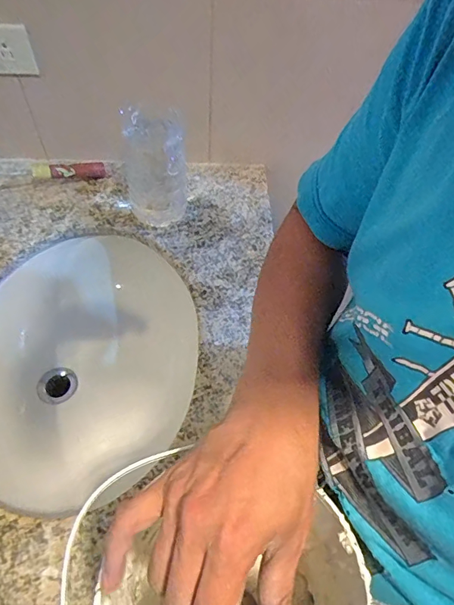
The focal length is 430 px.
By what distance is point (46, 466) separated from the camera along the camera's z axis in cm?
60.1

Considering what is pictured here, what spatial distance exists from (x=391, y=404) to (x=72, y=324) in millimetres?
579

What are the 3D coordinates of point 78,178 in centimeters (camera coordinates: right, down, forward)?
(-25.8, -21.5, 74.1)

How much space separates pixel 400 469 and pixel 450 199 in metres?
0.164

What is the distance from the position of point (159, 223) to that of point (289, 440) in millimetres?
512

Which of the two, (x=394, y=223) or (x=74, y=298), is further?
(x=74, y=298)

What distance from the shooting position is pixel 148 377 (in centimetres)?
68.9

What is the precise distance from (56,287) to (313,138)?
1.783 ft

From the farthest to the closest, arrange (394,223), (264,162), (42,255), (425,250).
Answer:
(264,162) > (42,255) > (394,223) > (425,250)

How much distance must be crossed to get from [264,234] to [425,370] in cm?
50.7

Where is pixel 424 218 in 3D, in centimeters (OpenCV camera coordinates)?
(11.3, -4.8, 24.3)

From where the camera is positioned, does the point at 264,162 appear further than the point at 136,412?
Yes

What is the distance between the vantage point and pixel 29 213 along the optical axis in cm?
70.2

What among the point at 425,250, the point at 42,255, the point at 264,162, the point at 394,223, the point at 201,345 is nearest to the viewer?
the point at 425,250

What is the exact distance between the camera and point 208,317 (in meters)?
0.619

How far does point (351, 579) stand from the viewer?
0.283 meters

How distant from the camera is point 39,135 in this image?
85.6 cm

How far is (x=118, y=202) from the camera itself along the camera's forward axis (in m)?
0.736

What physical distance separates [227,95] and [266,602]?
0.690 meters

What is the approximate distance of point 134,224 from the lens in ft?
2.327

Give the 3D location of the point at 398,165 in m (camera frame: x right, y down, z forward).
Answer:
(0.109, -0.087, 0.271)

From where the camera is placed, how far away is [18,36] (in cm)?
58.5
